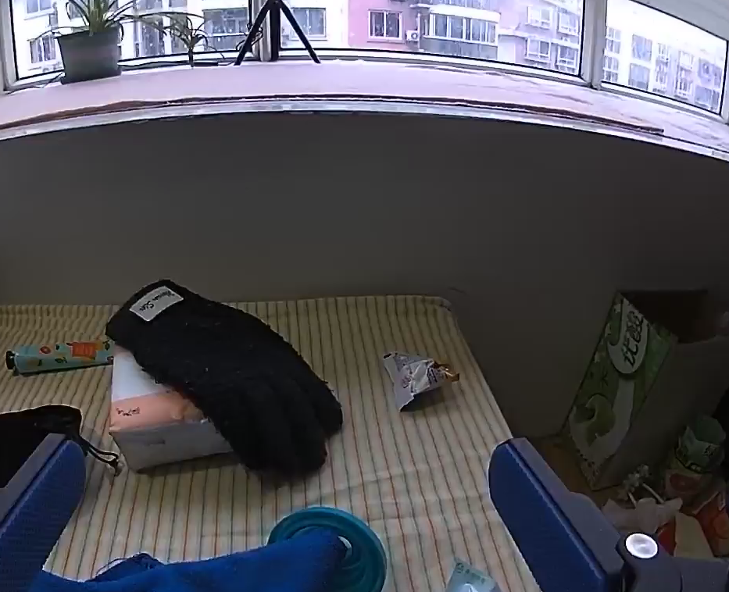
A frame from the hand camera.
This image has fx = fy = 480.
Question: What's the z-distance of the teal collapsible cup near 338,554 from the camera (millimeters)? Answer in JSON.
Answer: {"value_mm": 208}

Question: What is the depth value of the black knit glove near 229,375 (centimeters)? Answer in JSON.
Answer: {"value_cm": 29.4}

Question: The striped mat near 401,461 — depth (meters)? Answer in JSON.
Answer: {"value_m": 0.315}

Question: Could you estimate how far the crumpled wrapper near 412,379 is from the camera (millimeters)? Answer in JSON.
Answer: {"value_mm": 366}

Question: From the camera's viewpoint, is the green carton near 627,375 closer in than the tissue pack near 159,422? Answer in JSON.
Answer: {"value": false}

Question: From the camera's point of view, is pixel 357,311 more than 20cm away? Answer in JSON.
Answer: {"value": true}

